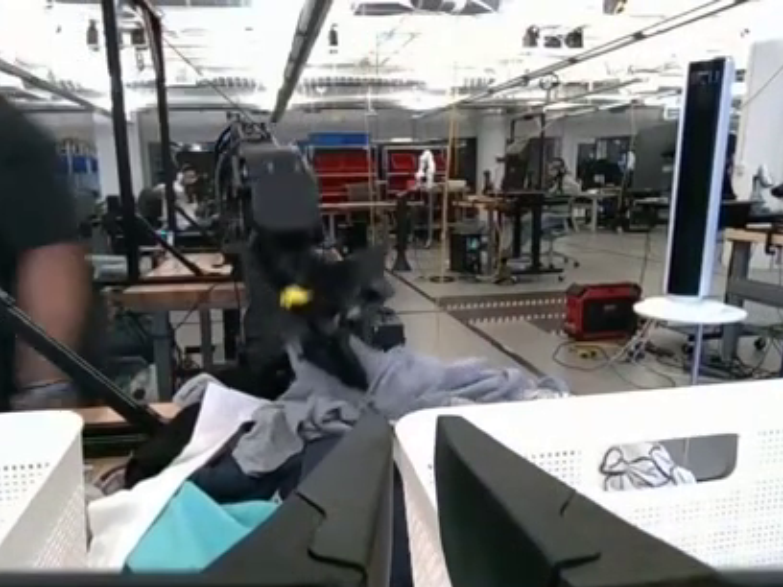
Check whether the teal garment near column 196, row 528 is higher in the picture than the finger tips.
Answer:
No.
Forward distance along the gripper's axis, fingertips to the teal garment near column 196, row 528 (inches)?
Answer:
10.9 in.
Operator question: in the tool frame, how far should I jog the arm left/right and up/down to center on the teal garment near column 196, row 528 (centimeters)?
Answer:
Move 12.2 cm to the left and 22.5 cm down.
